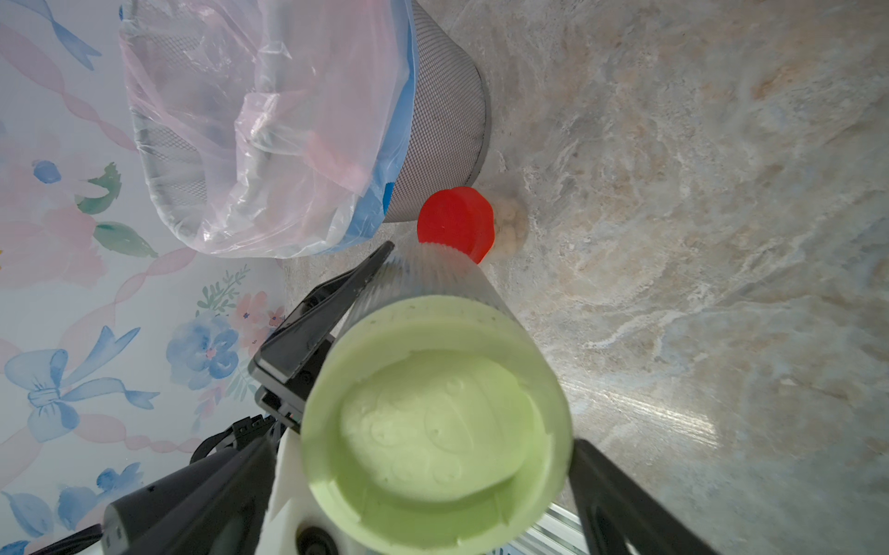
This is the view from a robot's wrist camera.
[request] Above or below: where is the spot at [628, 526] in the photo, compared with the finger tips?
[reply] below
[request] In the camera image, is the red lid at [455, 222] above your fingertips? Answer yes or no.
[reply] yes
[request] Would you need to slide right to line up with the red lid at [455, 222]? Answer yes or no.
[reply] yes
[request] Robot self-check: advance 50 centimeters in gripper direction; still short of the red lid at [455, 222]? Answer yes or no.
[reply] no
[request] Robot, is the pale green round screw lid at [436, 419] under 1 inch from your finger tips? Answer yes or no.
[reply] yes
